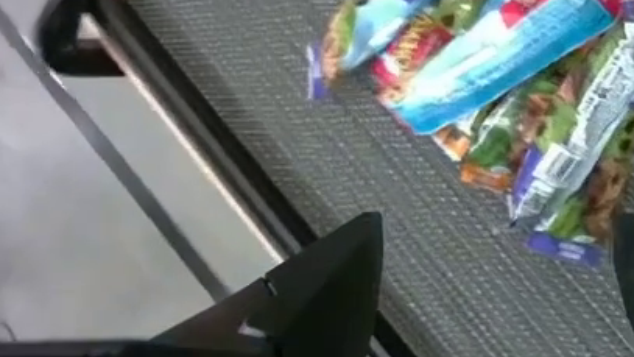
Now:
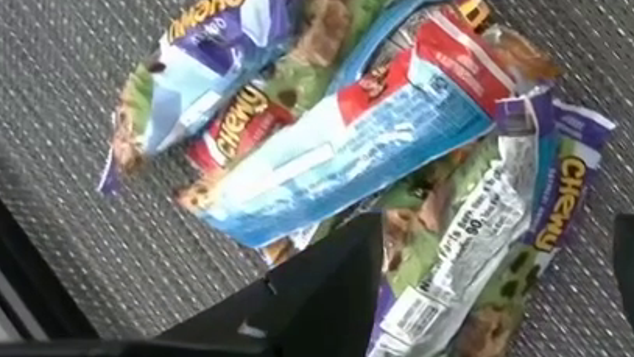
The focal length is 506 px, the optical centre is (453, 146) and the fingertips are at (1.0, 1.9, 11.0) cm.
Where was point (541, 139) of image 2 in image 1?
out of view
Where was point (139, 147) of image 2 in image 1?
[341, 64]
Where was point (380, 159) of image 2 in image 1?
[534, 51]
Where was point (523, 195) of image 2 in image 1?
out of view
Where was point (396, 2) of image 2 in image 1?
out of view
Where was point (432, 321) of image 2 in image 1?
[570, 169]
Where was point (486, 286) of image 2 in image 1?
[609, 141]
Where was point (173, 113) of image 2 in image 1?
[366, 36]
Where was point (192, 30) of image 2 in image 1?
out of view
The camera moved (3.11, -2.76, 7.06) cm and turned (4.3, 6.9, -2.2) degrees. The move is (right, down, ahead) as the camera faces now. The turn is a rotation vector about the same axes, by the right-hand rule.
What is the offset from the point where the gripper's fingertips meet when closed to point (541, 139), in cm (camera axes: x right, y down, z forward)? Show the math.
Match in image 1: out of view, so can't triangulate
Depth ≈ 13.5 cm
Right of the camera = (x - centre x) * depth / focal length = (541 - 453) * 13.5 / 506 = 2.3 cm
Down from the camera = (y - centre y) * depth / focal length = (139 - 146) * 13.5 / 506 = -0.2 cm
From the fingertips = (right, down, depth) - fingertips = (2.3, -0.2, 13.5) - (1.0, 1.9, 11.0) = (1.3, -2.1, 2.5) cm
Would the fingertips close on that exact spot? no
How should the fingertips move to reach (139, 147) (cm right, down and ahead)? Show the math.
Match in image 1: (341, 64)
Lens distortion: small
Without the rotation = (341, 64) rotated by (-4.3, -6.9, 2.2) degrees = (279, 95)
Disparity in x = 279 - 139 = 140 px
Pixels from centre = 279 - 453 = -174 px
Depth = (focal length * move right - pixels from centre * move ahead) / disparity = (506 * 3.11 - (-174) * 7.06) / 140 = (1573.66 - (-1228.44)) / 140 = 2802.1 / 140 = 20.0 cm
Right of the camera = (x - centre x) * depth / focal length = (139 - 453) * 20.0 / 506 = -12.4 cm
Down from the camera = (y - centre y) * depth / focal length = (147 - 146) * 20.0 / 506 = 0.0 cm
From the fingertips = (right, down, depth) - fingertips = (-12.4, 0.0, 20.0) - (1.0, 1.9, 11.0) = (-13.4, -1.9, 9.0) cm
Would the fingertips close on that exact spot? no
